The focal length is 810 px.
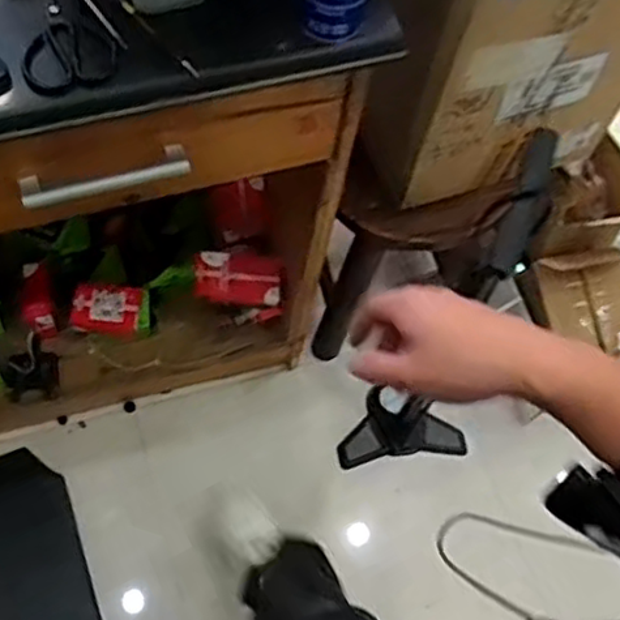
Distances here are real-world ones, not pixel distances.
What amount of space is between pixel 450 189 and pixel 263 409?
1.814ft

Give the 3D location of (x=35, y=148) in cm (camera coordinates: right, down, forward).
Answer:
(-29.9, -17.7, 86.7)

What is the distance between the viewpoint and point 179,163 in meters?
0.89

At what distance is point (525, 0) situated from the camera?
100.5 centimetres

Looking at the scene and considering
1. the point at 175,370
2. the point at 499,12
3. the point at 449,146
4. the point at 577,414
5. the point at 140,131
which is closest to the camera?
the point at 577,414

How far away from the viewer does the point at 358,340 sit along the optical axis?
23.37 inches

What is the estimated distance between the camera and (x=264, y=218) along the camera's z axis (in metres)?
1.38

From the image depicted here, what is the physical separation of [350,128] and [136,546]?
892 millimetres

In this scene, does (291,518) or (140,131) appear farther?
(291,518)

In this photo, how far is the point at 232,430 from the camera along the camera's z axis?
1.55 meters

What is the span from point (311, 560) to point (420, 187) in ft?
2.06

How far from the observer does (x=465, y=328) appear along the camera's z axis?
0.50m

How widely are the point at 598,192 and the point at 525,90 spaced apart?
0.46 meters

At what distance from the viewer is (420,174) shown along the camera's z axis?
1250 millimetres

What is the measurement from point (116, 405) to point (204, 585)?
372 mm

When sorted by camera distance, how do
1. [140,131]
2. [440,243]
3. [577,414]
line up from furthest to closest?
[440,243]
[140,131]
[577,414]

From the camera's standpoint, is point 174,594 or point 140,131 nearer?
point 140,131

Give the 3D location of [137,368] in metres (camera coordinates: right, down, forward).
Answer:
(-0.318, 0.108, 1.475)

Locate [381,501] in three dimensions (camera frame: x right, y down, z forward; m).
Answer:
(0.134, 0.365, 1.563)

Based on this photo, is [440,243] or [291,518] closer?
[440,243]

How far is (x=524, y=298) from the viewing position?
1.51m

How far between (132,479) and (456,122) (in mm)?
856

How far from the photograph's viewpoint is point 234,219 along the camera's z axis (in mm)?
1399
